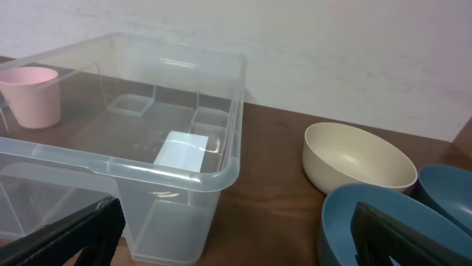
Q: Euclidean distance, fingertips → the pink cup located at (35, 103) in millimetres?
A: 317
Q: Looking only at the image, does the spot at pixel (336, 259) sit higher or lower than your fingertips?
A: Lower
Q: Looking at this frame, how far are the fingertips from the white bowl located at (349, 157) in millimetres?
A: 417
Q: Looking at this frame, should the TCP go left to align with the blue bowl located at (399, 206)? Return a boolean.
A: False
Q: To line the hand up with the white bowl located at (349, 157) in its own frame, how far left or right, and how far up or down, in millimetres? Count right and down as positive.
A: [217, 160]
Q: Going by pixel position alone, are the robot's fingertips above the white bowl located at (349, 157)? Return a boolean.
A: False
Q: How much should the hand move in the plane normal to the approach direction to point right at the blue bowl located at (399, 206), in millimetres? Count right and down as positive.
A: [202, 132]
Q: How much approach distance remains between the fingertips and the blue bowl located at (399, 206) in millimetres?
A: 156
